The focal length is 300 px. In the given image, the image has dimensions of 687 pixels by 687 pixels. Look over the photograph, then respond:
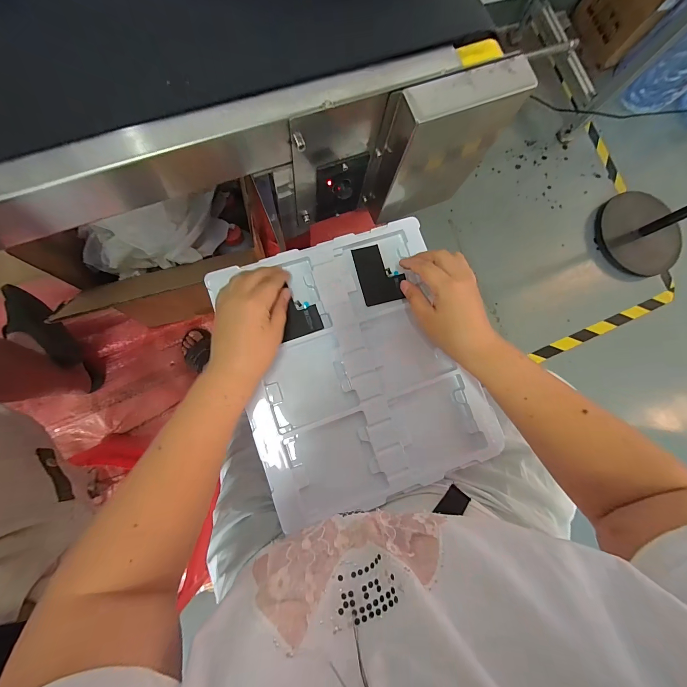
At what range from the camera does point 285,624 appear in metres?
0.17

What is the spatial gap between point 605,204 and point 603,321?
45.7 centimetres

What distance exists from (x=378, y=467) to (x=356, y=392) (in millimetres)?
90

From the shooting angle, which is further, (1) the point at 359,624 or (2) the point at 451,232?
(2) the point at 451,232

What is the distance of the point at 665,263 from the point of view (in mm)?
1129

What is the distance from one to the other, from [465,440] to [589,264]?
1.15 meters

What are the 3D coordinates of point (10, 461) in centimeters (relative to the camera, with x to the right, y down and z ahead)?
(-40.6, 14.3, 36.4)

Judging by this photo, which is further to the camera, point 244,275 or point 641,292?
point 641,292

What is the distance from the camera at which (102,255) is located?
631 millimetres

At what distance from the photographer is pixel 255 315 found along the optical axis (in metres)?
0.29

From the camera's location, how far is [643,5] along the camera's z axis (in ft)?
3.48

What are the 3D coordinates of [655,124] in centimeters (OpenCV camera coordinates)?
(129.1, -90.5, 123.4)

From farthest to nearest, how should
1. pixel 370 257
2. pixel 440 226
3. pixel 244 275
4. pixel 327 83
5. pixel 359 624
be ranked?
pixel 440 226 > pixel 370 257 > pixel 244 275 > pixel 327 83 > pixel 359 624

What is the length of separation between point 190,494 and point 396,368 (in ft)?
0.81

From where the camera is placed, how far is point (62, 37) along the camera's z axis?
1.302 ft

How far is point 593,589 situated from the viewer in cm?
15.5

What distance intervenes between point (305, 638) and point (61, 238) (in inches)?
30.94

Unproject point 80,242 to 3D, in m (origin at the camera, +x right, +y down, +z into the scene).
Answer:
(-0.565, -0.216, 0.641)

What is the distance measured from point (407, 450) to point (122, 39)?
2.348 feet

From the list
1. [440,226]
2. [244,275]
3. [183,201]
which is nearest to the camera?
[244,275]

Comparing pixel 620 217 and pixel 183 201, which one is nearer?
pixel 183 201

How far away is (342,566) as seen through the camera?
0.686 feet

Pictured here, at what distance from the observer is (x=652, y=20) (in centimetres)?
106.5
